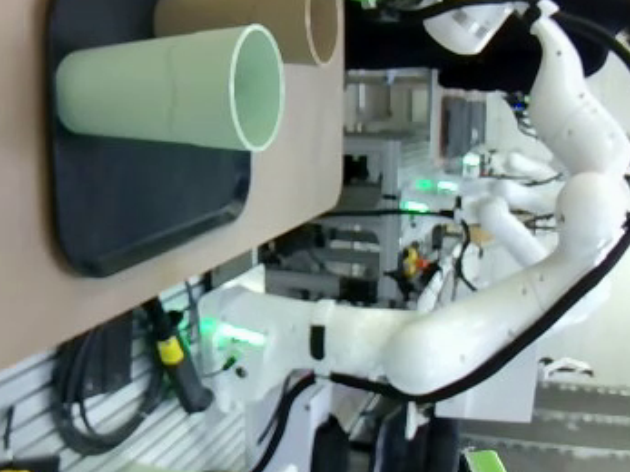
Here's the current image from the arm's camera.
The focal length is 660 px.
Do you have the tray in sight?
Yes

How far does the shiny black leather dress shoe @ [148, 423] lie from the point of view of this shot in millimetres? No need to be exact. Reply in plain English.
No shiny black leather dress shoe in view, so I can't say.

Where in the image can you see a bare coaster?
I don't see the bare coaster anywhere in the frame.

